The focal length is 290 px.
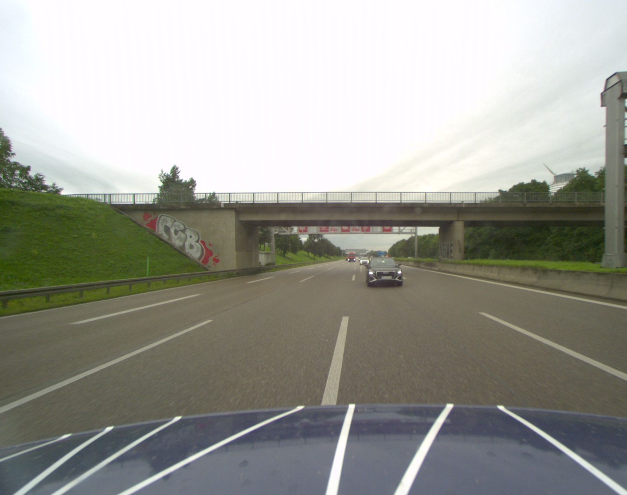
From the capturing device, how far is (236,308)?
10467 millimetres

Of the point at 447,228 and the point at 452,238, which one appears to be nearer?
the point at 452,238

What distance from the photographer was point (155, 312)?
419 inches

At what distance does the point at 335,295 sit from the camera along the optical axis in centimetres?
1267

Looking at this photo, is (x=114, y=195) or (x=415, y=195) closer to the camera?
(x=415, y=195)

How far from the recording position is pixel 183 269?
2655 cm

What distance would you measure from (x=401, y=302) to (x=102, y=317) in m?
9.65

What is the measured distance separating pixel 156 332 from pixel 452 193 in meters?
26.3

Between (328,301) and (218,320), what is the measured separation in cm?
402

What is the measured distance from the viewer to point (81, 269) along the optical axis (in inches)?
831

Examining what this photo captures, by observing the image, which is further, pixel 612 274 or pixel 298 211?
pixel 298 211

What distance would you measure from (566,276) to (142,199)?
33972mm

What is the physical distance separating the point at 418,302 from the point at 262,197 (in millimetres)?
22303

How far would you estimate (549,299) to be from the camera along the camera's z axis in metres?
8.67

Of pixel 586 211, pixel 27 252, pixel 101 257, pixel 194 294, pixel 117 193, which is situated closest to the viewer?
pixel 194 294

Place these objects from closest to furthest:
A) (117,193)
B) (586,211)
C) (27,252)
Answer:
(27,252) → (586,211) → (117,193)

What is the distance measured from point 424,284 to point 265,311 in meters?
9.55

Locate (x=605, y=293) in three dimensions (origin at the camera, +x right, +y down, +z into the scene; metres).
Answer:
(8.95, 1.38, 7.63)

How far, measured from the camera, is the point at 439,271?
25.0 metres

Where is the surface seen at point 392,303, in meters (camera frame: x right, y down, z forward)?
(2.77, 1.95, 9.64)

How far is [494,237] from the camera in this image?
237 ft

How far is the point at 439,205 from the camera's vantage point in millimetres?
26236

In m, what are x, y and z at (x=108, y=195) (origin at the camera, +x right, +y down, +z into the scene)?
(-19.50, -4.99, 31.62)
